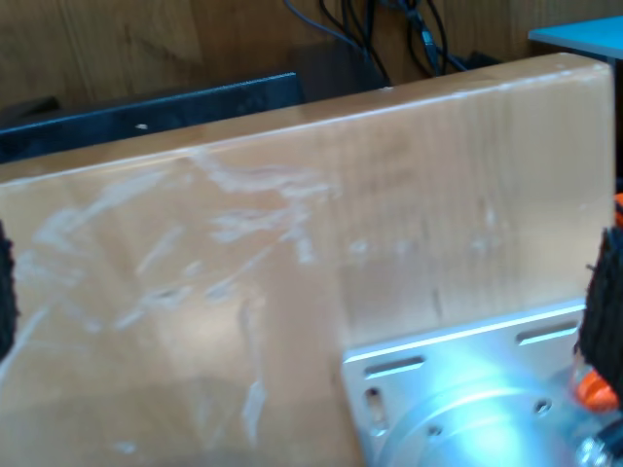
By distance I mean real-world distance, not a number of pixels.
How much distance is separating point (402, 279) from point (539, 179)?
74mm

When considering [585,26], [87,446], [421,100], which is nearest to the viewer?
[421,100]

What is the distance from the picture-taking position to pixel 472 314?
0.28 meters

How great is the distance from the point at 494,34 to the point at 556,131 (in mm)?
738

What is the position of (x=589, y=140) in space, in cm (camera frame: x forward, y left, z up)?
(25.2, -11.4, 3.8)

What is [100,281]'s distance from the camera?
26.2 centimetres

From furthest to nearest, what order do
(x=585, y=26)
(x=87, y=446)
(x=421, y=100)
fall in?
1. (x=585, y=26)
2. (x=87, y=446)
3. (x=421, y=100)

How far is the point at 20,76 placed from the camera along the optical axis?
831 mm

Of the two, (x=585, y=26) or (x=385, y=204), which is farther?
(x=585, y=26)

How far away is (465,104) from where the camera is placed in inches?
9.59

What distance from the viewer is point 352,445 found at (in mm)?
307

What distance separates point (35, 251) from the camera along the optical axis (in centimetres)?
25.5

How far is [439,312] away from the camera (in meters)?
0.28

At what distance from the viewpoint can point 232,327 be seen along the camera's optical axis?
0.905 feet

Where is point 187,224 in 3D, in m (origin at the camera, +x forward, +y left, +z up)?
(0.256, 0.057, 0.003)

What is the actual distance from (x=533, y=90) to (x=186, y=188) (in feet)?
0.49

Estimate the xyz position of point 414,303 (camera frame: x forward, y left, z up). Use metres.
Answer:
(0.277, -0.045, -0.034)

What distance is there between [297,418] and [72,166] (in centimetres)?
15.9

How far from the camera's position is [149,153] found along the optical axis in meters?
0.25

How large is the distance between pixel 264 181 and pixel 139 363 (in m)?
0.11

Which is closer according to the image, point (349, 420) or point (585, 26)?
point (349, 420)

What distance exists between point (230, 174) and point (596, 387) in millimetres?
199

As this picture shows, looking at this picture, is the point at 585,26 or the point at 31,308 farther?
the point at 585,26
